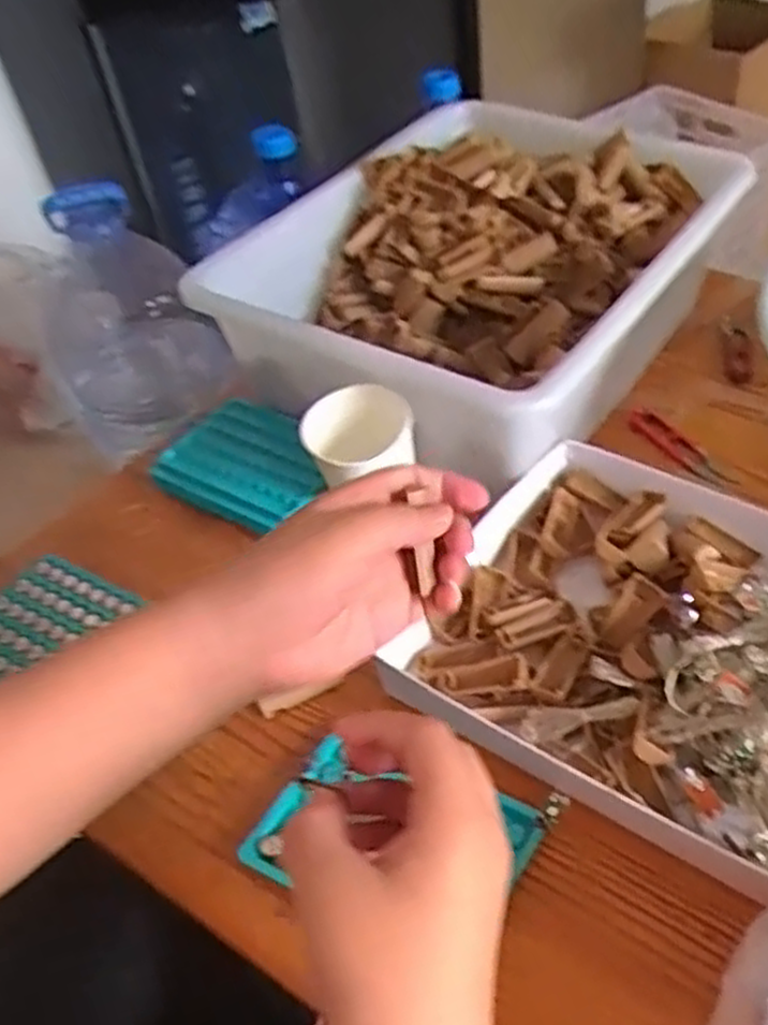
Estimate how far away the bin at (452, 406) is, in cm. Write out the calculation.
Edges: (286, 410), (694, 144)
Actual size ≈ 37.7 cm
Size in the image = sqrt((694 - 286)^2 + (410 - 144)^2) = 487 px
Focal length ≈ 840 px
Depth = focal length * actual size / size in the image = 840 * 37.7 / 487 = 65.0 cm
